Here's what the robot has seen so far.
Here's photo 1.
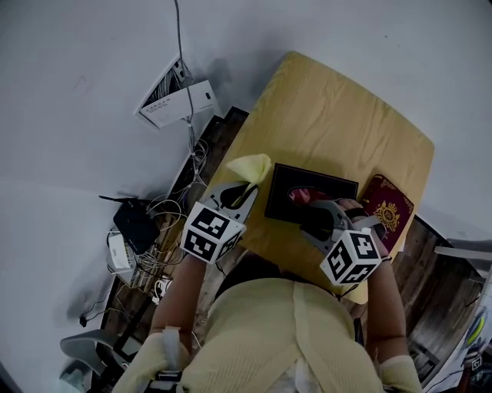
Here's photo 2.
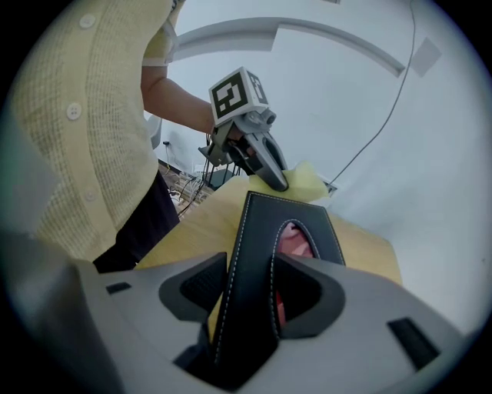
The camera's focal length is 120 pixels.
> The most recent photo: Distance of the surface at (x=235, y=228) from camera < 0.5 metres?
yes
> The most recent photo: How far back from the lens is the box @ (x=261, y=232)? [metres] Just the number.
0.120
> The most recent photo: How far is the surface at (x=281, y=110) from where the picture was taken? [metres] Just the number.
0.538
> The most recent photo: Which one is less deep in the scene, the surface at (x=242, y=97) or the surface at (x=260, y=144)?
surface at (x=242, y=97)
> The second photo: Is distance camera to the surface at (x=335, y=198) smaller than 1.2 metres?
yes
